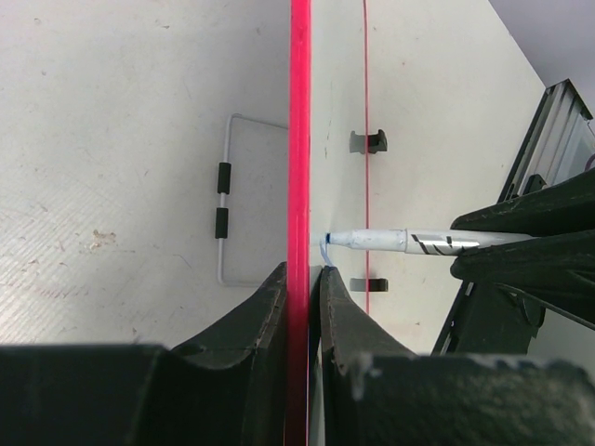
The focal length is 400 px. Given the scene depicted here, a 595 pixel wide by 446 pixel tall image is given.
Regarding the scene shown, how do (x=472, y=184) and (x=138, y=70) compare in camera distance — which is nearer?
(x=138, y=70)

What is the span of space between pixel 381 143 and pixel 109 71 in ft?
0.825

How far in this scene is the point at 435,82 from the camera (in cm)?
50.3

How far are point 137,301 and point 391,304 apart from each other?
257 mm

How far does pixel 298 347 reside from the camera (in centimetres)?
11.0

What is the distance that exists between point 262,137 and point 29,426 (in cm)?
36.2

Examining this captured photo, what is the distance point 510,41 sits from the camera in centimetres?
59.6

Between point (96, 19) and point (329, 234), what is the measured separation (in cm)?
28.8

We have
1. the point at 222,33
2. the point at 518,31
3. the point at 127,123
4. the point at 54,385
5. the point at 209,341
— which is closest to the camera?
the point at 54,385

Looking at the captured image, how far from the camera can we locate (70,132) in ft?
1.003

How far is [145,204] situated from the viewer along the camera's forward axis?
326 mm

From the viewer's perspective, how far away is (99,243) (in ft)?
1.009

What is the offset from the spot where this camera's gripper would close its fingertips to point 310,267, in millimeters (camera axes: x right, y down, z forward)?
(0, -6, -31)

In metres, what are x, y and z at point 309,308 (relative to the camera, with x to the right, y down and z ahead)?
(0.003, 0.024, 0.114)

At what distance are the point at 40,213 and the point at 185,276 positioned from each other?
0.111m

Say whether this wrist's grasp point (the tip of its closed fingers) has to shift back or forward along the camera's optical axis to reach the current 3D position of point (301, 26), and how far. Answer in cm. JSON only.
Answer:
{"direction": "back", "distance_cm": 2.7}

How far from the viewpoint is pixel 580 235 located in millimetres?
125

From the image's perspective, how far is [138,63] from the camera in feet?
1.093

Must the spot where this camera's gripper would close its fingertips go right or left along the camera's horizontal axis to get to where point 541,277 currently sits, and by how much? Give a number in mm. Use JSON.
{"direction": "right", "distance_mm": 84}

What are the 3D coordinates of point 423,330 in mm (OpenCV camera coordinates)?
(145, 124, 453)

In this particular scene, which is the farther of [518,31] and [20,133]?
[518,31]

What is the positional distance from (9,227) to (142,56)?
0.164m

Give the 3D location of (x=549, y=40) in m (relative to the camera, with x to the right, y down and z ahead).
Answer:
(0.407, -0.295, 0.622)

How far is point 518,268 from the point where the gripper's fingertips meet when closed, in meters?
0.076

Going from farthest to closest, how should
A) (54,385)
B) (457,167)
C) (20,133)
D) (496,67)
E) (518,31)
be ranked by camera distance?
(518,31) > (496,67) > (457,167) > (20,133) > (54,385)

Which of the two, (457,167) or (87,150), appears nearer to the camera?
(87,150)

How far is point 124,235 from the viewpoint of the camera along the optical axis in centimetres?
31.6
